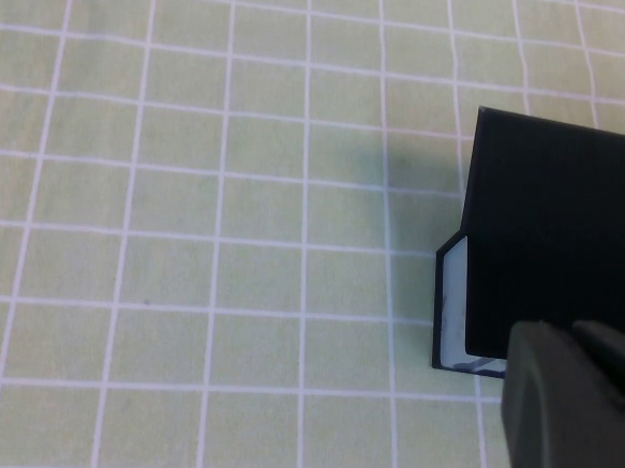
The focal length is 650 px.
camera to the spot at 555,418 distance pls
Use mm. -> 78 mm.
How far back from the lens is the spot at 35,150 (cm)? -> Estimated at 36.2 cm.
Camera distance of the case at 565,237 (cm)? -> Roughly 33.9 cm.
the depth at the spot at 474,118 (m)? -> Depth: 0.421 m.
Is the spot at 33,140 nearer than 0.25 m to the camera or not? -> no
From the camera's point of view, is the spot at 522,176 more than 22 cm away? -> yes
